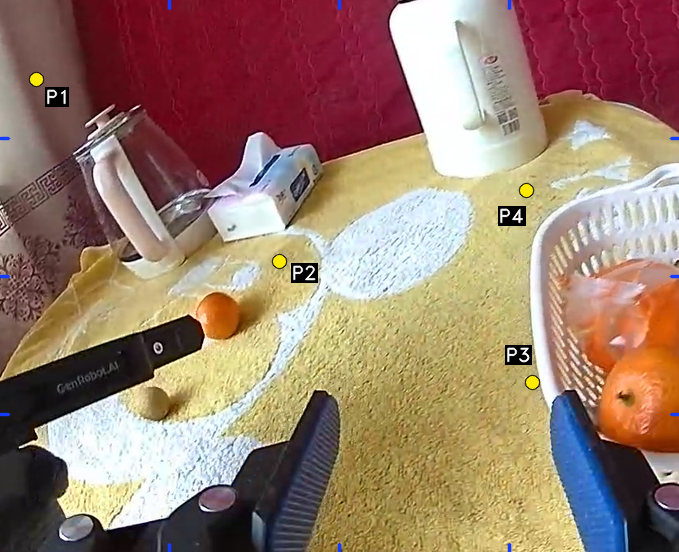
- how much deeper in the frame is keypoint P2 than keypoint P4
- approximately 71 mm
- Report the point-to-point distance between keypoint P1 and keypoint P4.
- approximately 1071 mm
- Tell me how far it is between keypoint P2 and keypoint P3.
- approximately 284 mm
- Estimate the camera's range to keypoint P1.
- approximately 918 mm
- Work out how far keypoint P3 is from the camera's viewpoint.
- approximately 241 mm
